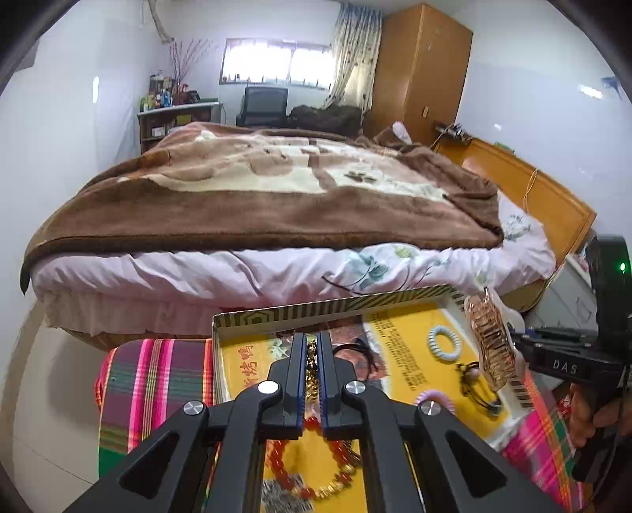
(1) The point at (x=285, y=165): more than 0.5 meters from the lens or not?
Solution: yes
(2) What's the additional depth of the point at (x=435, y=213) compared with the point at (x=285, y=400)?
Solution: approx. 0.700 meters
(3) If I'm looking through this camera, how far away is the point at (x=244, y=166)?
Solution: approx. 0.695 meters
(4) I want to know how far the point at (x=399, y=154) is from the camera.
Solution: approx. 1.373 meters
